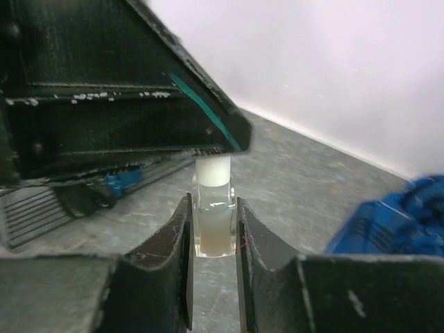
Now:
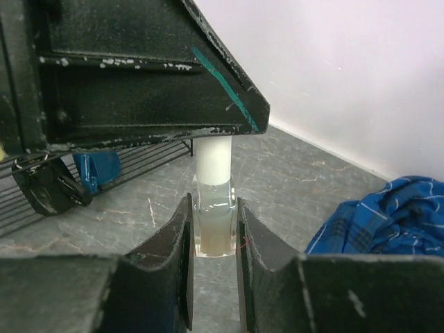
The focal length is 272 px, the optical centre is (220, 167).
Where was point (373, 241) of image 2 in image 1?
[396, 241]
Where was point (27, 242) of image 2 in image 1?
[58, 243]
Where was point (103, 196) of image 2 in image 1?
[127, 199]
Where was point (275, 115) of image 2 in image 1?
[289, 118]
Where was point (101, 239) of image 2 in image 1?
[126, 240]
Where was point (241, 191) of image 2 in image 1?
[259, 193]
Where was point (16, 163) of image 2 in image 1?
hidden
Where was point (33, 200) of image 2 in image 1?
[64, 203]
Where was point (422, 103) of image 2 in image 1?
[442, 101]
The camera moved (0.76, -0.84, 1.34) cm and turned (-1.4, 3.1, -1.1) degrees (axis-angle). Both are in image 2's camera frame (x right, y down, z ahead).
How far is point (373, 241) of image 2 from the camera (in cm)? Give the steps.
Match in image 1: (396, 241)
Lens distortion: small
Corrected for the turn = (396, 241) rotated by (1.4, -3.1, 1.1) degrees = (373, 235)
Parallax in y = 235 - 241 = -6 px, too small to triangulate
Depth by eye ≈ 47.4 cm
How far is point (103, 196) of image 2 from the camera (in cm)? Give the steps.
Match in image 1: (127, 199)
Lens distortion: small
Corrected for the turn = (127, 199) rotated by (1.4, -3.1, 1.1) degrees = (110, 191)
Parallax in x = 110 - 103 = 7 px, too small to triangulate
Depth by eye ≈ 54.5 cm
